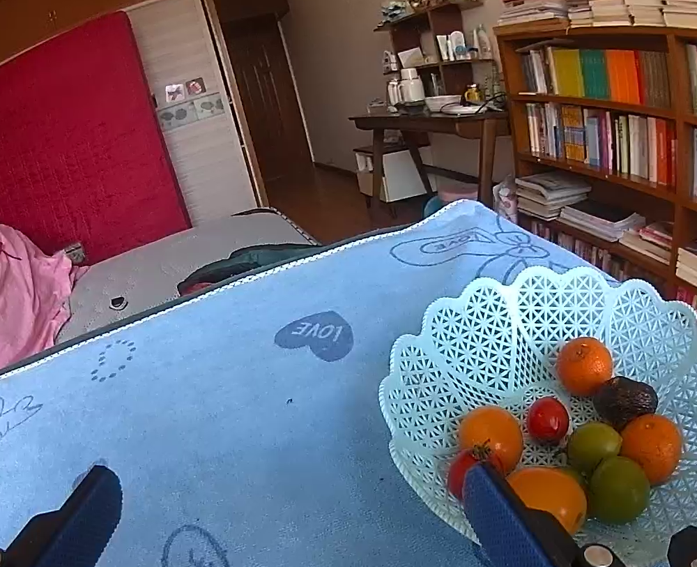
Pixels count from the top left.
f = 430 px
How far back from the lens is the desk located at [436, 123]? (Unit: feet) Just the number.
5.9
The pale green lattice basket located at [541, 318] and the spot at [478, 25]: which of them is farther from the lens?
spot at [478, 25]
Is the spot at [93, 254] nearer the camera than the blue cloth-covered table located at [171, 429], or is it the reverse?
blue cloth-covered table located at [171, 429]
Range to the spot at [336, 233]? (Unit: feet) Just the number.
9.3
depth check: the spot at [110, 288] vs the spot at [405, 0], which is farther
spot at [405, 0]
Estimate depth: the spot at [571, 95]. (Unit: feet) Just the number.
4.5
Roughly how far is the pale green lattice basket located at [541, 318] from the blue cloth-covered table located at [171, 429] in the actual scene? (Unit: feet) Just the number.
0.9
In this image, is the spot at [113, 245] over 3.7 feet away from the camera? True or false?
true
